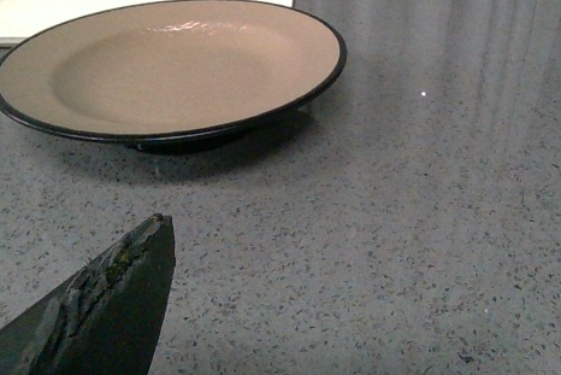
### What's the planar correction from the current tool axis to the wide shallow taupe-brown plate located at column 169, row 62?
12.6 centimetres to the left; 7.7 centimetres down

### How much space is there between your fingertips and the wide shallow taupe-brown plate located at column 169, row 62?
30.7 centimetres

